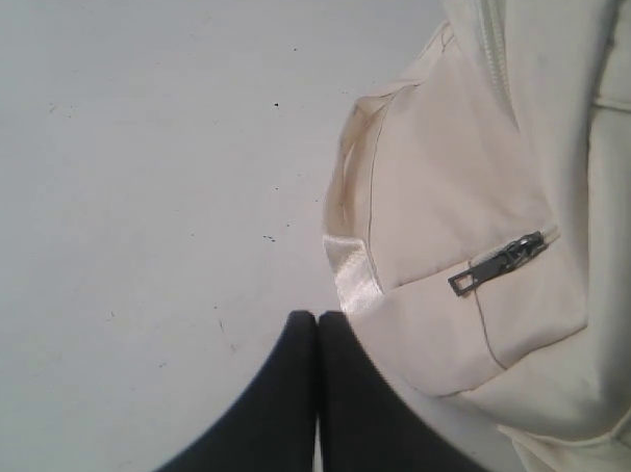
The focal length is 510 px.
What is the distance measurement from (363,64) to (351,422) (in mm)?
458

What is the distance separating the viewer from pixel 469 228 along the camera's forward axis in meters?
0.244

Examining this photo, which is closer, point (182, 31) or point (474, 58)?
point (474, 58)

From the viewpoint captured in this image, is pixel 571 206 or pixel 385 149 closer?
pixel 571 206

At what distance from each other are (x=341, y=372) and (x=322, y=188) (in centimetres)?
28.3

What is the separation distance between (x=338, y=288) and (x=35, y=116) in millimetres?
324

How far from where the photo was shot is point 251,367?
276 millimetres

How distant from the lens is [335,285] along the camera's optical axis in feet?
1.004

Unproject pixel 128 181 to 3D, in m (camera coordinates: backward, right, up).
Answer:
(-0.382, -0.140, 0.041)

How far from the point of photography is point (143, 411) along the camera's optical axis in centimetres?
26.4

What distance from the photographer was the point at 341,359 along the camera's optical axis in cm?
9.3

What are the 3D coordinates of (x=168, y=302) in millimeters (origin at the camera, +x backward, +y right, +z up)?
(-307, -88, -39)

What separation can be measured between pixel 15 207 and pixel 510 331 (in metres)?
0.338

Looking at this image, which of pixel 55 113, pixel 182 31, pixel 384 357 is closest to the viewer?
pixel 384 357

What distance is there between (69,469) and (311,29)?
461 mm

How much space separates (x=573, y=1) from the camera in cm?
14.0

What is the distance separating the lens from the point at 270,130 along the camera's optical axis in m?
0.419

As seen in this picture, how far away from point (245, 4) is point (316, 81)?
0.197m

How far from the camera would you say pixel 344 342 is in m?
0.100

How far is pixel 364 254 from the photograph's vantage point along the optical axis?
283 millimetres

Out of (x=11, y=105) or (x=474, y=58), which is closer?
(x=474, y=58)

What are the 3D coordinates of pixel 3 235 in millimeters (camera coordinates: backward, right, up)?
(-349, -211, 1)

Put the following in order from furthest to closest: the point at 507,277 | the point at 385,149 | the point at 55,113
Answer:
1. the point at 55,113
2. the point at 385,149
3. the point at 507,277
